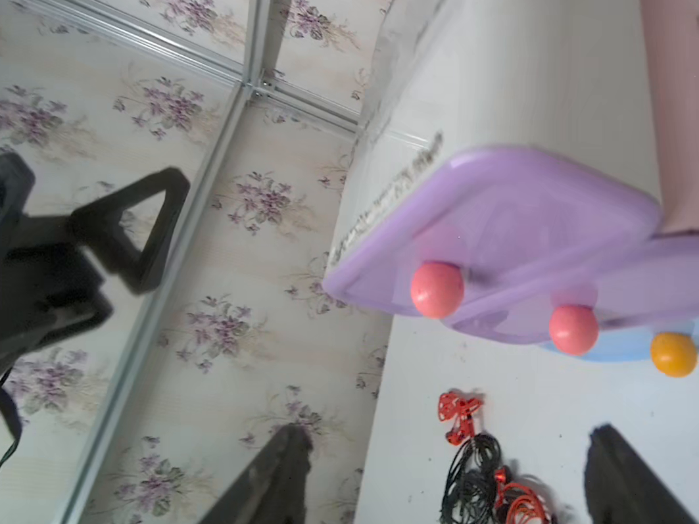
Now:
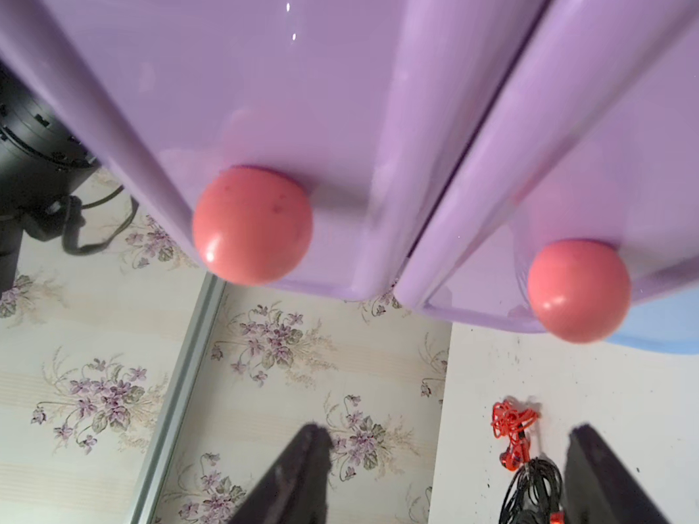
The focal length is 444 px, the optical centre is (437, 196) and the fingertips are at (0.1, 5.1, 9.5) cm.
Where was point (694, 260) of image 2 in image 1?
[625, 318]
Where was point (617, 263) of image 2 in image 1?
[592, 316]
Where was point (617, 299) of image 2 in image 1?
[592, 335]
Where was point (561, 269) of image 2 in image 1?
[567, 318]
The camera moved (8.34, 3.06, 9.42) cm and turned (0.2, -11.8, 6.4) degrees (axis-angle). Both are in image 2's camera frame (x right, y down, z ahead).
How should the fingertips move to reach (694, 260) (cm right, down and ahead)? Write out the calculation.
In image 1: (625, 318)
Lens distortion: small
Without the rotation = (625, 318) rotated by (-0.2, 11.8, -6.4) degrees = (760, 305)
Parallax in x = 760 − 694 = 66 px
Pixels from centre = 760 − 437 = 323 px
Depth = (focal length × move right − pixels from centre × move ahead) / parallax = (444 × 8.34 − 323 × 9.42) / 66 = (3702.96 − 3042.66) / 66 = 660.3 / 66 = 10.0 cm
Right of the camera = (x − centre x) × depth / focal length = (694 − 437) × 10.0 / 444 = 5.8 cm
Down from the camera = (y − centre y) × depth / focal length = (260 − 196) × 10.0 / 444 = 1.4 cm
From the fingertips = (right, down, depth) − fingertips = (5.8, 1.4, 10.0) − (0.1, 5.1, 9.5) = (5.7, -3.7, 0.5) cm
Between the fingers? no
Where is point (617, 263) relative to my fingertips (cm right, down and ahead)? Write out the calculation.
In image 1: (592, 316)
Lens distortion: small
Without the rotation = (592, 316) rotated by (-0.2, 11.8, -6.4) degrees = (719, 305)
Parallax in x = 719 − 617 = 102 px
Pixels from centre = 719 − 437 = 282 px
Depth = (focal length × move right − pixels from centre × move ahead) / parallax = (444 × 8.34 − 282 × 9.42) / 102 = (3702.96 − 2656.44) / 102 = 1046.52 / 102 = 10.3 cm
Right of the camera = (x − centre x) × depth / focal length = (617 − 437) × 10.3 / 444 = 4.2 cm
Down from the camera = (y − centre y) × depth / focal length = (263 − 196) × 10.3 / 444 = 1.6 cm
From the fingertips = (right, down, depth) − fingertips = (4.2, 1.6, 10.3) − (0.1, 5.1, 9.5) = (4.1, -3.5, 0.8) cm
Between the fingers? no
